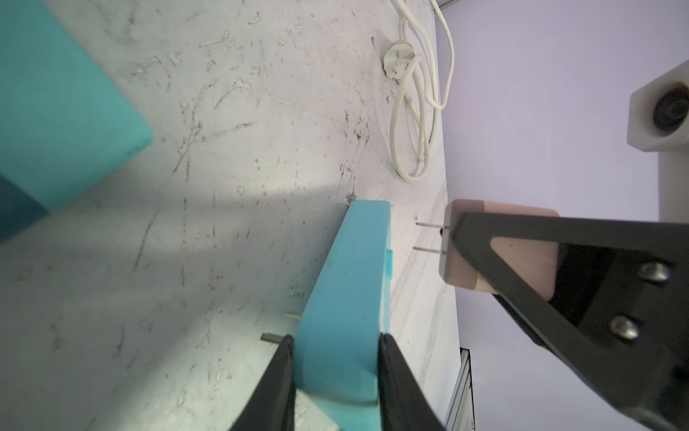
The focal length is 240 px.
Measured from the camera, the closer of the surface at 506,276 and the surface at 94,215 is the surface at 94,215.
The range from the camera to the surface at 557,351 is 10cm.
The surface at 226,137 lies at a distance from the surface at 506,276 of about 14cm.
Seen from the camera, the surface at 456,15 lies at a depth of 51cm.
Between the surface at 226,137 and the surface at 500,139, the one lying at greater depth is the surface at 500,139.
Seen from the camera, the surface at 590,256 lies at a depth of 11cm.
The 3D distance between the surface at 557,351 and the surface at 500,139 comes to 49cm.
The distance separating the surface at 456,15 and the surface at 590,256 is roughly 59cm.
